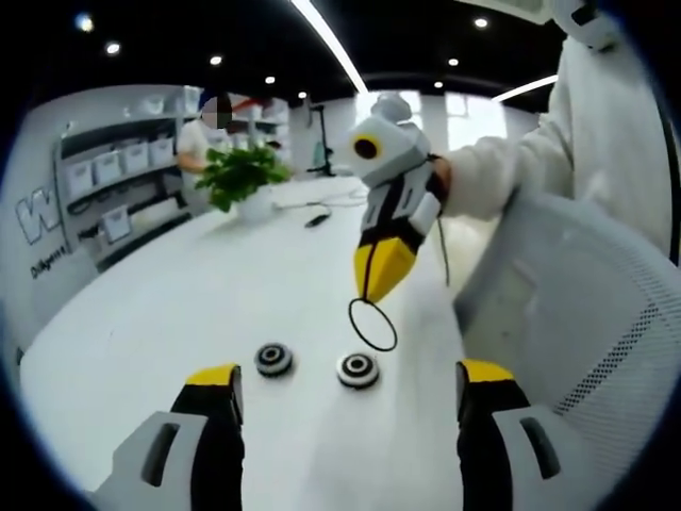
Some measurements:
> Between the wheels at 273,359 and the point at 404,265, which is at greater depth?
The wheels at 273,359
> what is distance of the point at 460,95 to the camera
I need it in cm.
~368.9 cm
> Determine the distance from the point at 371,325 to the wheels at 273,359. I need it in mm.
~130 mm
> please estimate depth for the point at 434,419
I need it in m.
~0.157 m
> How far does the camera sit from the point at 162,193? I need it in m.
~1.976 m
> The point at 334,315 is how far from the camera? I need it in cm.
~30.5 cm
